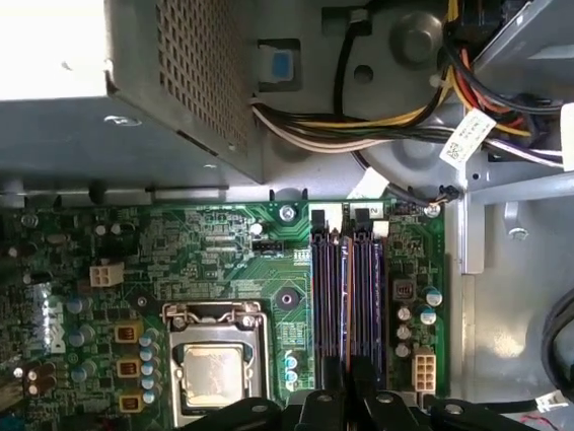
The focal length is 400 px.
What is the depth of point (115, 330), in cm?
20.0
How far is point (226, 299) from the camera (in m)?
0.205
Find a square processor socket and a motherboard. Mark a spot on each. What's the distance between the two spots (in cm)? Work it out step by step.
Square processor socket: pixel (214, 367), depth ≈ 20.4 cm
Motherboard: pixel (139, 318), depth ≈ 20.7 cm
Difference in the image plane ≈ 4.7 cm
Depth difference = 20.7 − 20.4 = 0.3 cm
Distance = √(difference in the image plane² + depth difference²) = √(4.7² + 0.3²) = 4.7 cm
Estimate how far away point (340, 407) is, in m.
0.110
